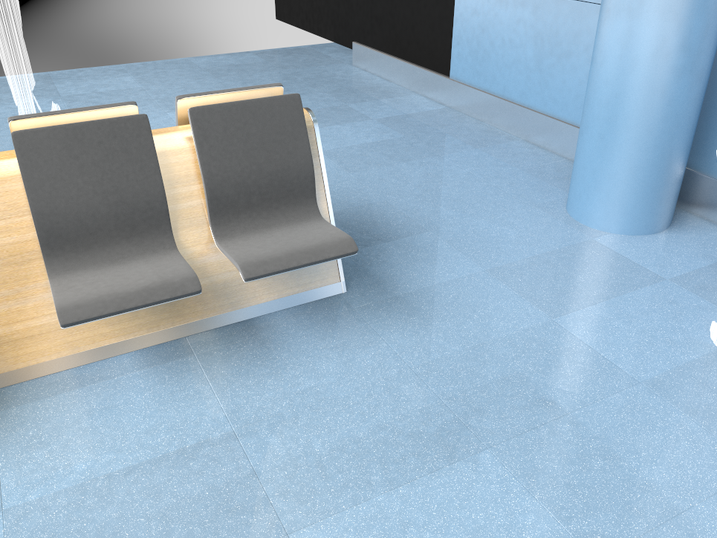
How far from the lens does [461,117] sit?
18.2 feet

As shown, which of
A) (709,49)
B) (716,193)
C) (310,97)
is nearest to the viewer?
(709,49)

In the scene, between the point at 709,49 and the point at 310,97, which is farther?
the point at 310,97

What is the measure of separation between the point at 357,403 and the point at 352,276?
3.04 feet

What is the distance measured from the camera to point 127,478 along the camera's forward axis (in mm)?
2137

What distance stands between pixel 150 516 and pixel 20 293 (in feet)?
3.47

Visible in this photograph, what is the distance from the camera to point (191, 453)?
2232mm

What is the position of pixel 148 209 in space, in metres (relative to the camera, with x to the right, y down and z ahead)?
(-0.84, -0.24, 2.62)

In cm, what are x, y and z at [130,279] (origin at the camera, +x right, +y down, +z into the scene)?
(-84, 4, 244)

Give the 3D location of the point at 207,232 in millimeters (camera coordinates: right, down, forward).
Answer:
(-642, -157, 2802)

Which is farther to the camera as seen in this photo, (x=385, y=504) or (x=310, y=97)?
(x=310, y=97)

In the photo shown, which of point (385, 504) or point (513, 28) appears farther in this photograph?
point (513, 28)

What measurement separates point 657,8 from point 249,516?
2.84 metres

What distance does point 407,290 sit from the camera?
10.3ft

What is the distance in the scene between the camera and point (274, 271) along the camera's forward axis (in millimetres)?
2536

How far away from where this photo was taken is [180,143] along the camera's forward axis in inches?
107

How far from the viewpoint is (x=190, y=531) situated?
1.96 metres

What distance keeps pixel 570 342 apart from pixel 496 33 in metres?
3.14

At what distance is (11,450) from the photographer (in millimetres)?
2241

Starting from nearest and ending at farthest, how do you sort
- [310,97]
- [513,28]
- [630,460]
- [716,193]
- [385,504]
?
[385,504]
[630,460]
[716,193]
[513,28]
[310,97]

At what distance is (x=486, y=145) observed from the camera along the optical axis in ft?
16.2

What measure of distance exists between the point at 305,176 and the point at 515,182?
1896 millimetres

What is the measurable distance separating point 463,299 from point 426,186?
1355 mm
